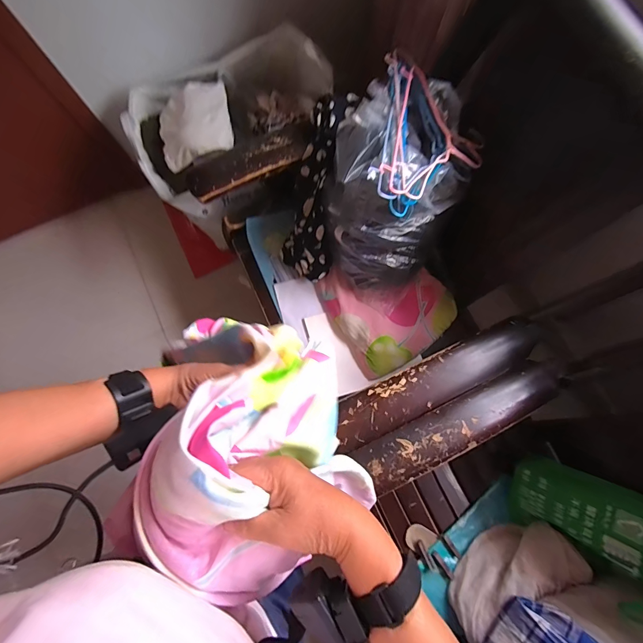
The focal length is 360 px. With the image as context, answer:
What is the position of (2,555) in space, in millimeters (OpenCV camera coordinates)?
(-290, 212, 323)

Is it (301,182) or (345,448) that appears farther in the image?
(301,182)

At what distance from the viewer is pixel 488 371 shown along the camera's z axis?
0.718 m

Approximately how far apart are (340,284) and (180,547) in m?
0.714

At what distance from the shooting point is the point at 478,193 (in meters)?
0.789

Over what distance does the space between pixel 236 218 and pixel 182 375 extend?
0.720 meters

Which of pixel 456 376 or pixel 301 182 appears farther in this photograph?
pixel 301 182

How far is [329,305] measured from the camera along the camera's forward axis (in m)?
0.935

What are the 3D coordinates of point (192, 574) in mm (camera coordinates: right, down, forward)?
(-105, 206, 291)

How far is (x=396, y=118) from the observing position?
67.8cm

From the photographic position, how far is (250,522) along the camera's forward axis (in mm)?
282

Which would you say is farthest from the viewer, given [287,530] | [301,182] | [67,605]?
[301,182]

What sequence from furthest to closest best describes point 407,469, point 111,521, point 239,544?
point 407,469 > point 111,521 > point 239,544

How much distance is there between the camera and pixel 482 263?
848mm

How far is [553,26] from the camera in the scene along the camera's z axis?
60.3 cm

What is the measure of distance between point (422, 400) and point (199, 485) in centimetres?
50.6

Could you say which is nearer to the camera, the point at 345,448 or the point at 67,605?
the point at 67,605

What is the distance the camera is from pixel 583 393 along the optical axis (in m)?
0.839

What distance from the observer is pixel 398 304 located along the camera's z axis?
2.941ft

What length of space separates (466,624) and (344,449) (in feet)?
1.558

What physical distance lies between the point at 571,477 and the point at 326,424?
649 mm

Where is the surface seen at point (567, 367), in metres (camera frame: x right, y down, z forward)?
(0.513, 0.097, 0.743)

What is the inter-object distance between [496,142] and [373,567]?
2.571ft
